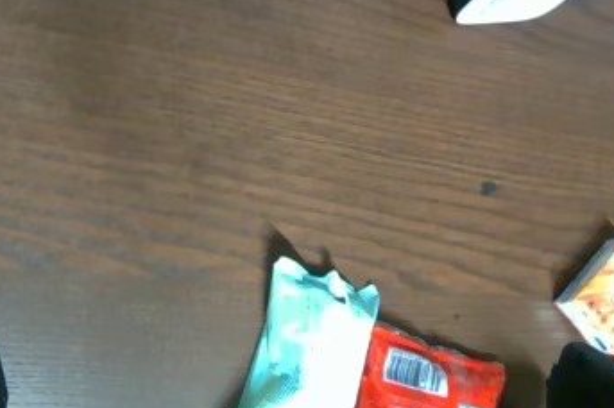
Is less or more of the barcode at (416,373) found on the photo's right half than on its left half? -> More.
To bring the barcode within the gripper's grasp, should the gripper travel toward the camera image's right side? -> Yes.
